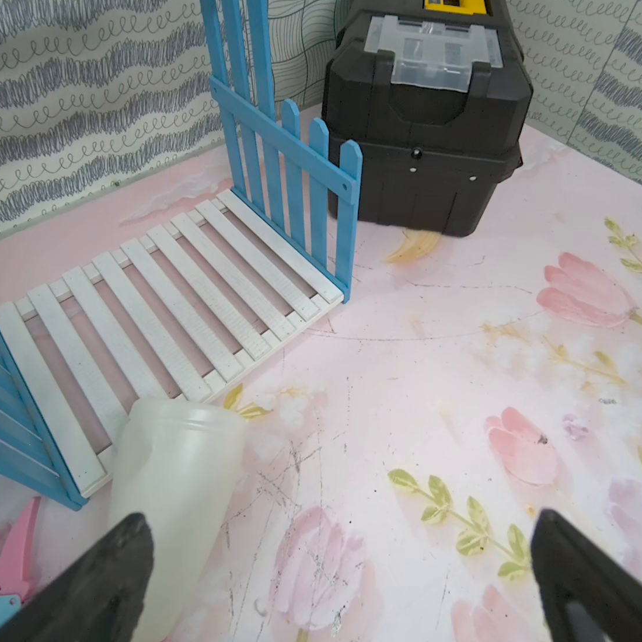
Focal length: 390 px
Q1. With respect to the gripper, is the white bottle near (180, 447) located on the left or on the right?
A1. left

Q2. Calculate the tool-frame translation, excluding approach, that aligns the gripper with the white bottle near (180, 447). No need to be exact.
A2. left 0.10 metres; down 0.10 metres

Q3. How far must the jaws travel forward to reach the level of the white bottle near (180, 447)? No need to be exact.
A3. 0.12 metres

